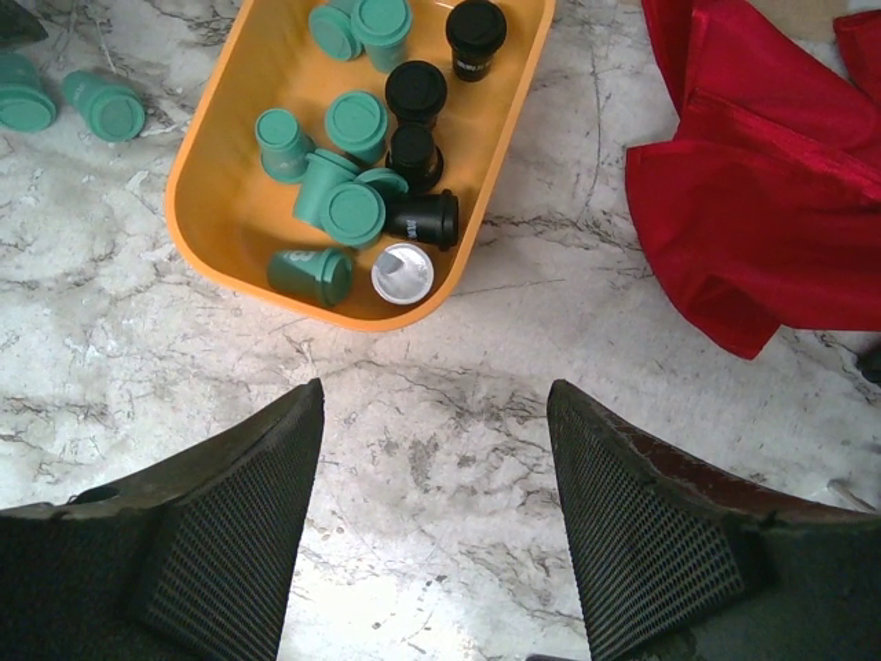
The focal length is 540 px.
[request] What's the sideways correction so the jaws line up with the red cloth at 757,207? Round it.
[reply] Right 19 centimetres.
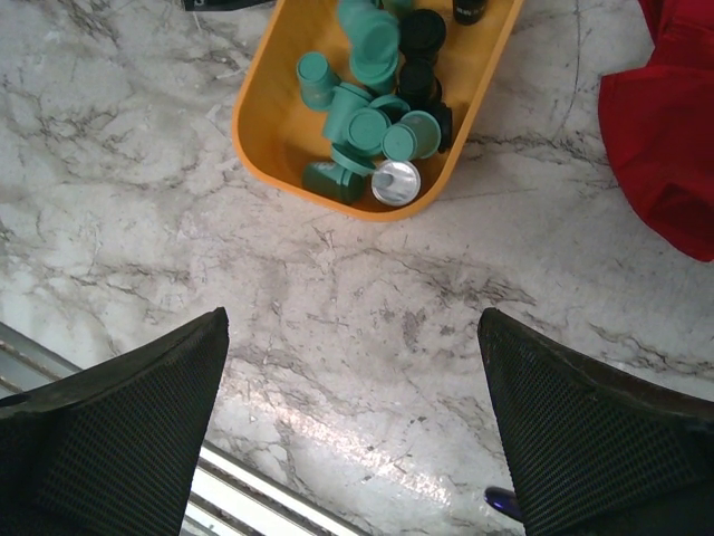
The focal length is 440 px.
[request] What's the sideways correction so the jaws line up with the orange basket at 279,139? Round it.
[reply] Left 6 centimetres.
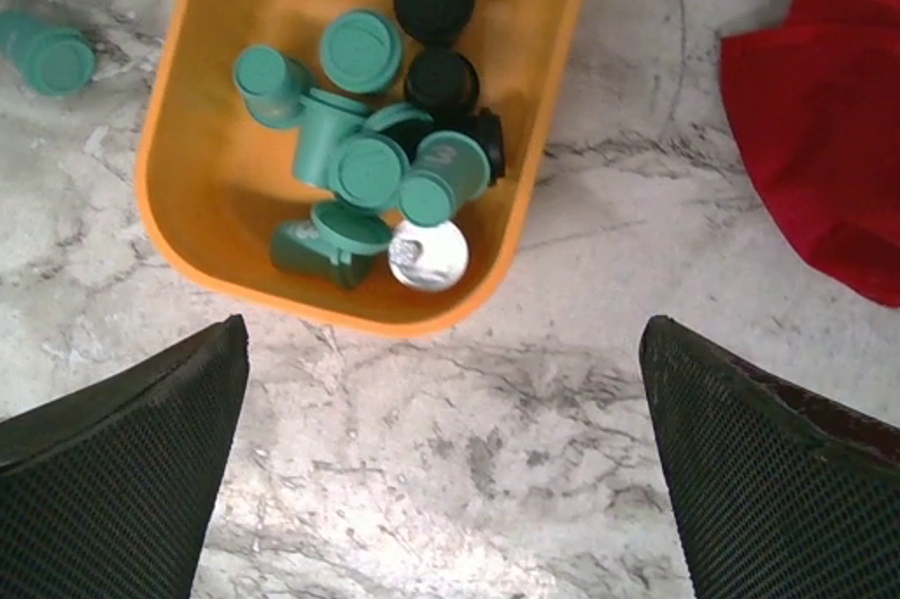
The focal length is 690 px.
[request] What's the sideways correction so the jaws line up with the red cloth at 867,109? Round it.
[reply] Right 19 centimetres.
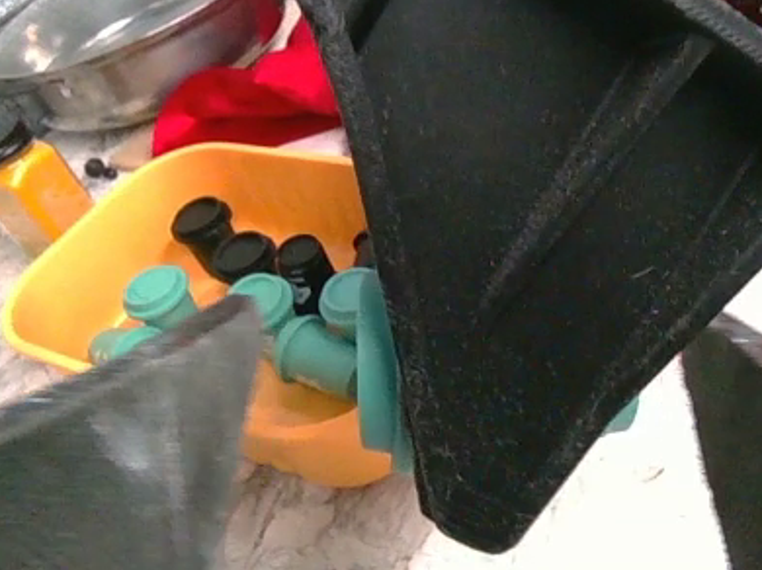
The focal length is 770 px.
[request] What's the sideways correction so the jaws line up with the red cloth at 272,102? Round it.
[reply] Left 14 centimetres.
